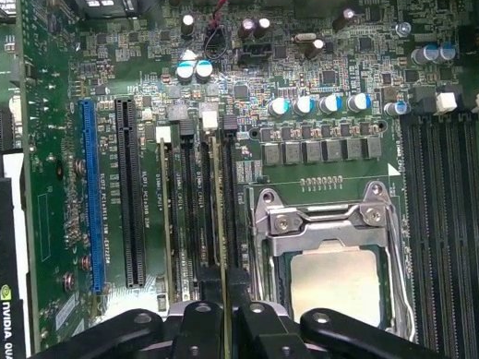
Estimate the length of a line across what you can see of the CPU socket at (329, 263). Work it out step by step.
Physical size ≈ 7.5 cm
Edge pixels: (254, 268), (400, 259)
Size in the image = √((400 - 254)² + (268 - 259)²) = 146 px
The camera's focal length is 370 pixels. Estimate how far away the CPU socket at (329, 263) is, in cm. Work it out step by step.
Distance from the camera = focal length × physical size / size in the image = 370 × 7.5 / 146 = 19.0 cm
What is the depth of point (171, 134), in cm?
17.9
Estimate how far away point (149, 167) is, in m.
0.181
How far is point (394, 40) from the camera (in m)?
0.190
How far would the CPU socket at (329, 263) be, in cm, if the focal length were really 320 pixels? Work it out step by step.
Distance from the camera = focal length × physical size / size in the image = 320 × 7.5 / 146 = 16.4 cm
